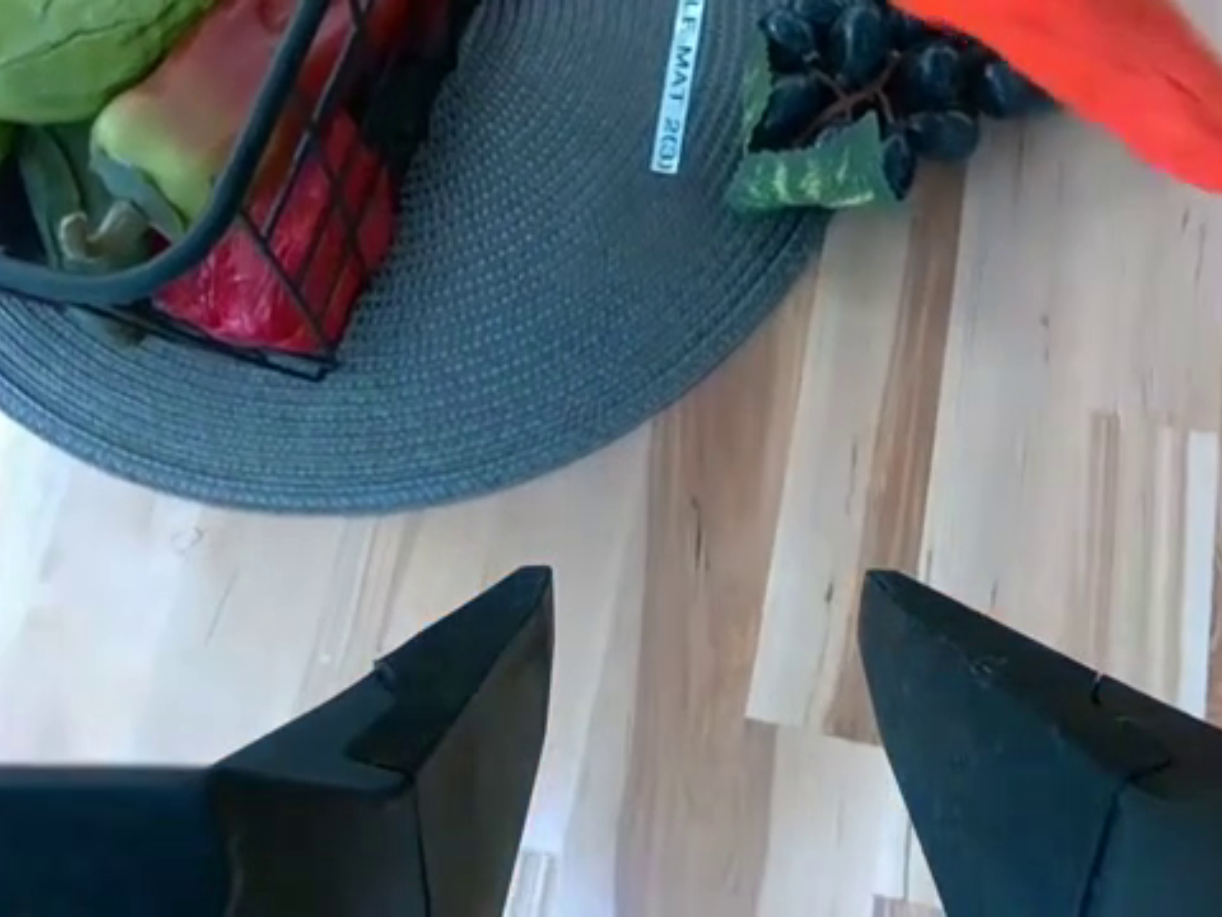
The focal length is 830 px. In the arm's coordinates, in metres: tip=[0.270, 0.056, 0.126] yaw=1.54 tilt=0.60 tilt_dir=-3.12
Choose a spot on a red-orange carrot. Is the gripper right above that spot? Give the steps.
Red-orange carrot: at (1118, 54)
Going straight down, the gripper lands at: (698, 648)
Offset right in the image ≈ 0.066 m
Offset up in the image ≈ 0.088 m
Image right, in the arm's axes = (cos(yaw), sin(yaw)) = (cos(1.54), sin(1.54)) = (0.031, 1.000)
Image up, in the arm's axes = (-sin(yaw), cos(yaw)) = (-1.000, 0.031)
Move = offset right · image right + offset up · image up = 0.066 · (0.031, 1.000) + 0.088 · (-1.000, 0.031) = (-0.086, 0.069) m
New position = tip + move = (0.270, 0.056) + (-0.086, 0.069) = (0.184, 0.125) m
Length of the move = √((-0.086)² + 0.069²) = 0.110 m
Lined up (within 0.02 m)? 0.110 ≥ 0.02, so no
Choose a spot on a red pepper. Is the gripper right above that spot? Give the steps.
Red pepper: at (230, 296)
Going straight down, the gripper lands at: (698, 648)
Offset right in the image ≈ -0.129 m
Offset up in the image ≈ 0.092 m
Image right, in the arm's axes = (cos(yaw), sin(yaw)) = (cos(1.54), sin(1.54)) = (0.031, 1.000)
Image up, in the arm's axes = (-sin(yaw), cos(yaw)) = (-1.000, 0.031)
Move = offset right · image right + offset up · image up = -0.129 · (0.031, 1.000) + 0.092 · (-1.000, 0.031) = (-0.096, -0.126) m
New position = tip + move = (0.270, 0.056) + (-0.096, -0.126) = (0.174, -0.070) m
Length of the move = √((-0.096)² + (-0.126)²) = 0.158 m
Lined up (within 0.02 m)? 0.158 ≥ 0.02, so no
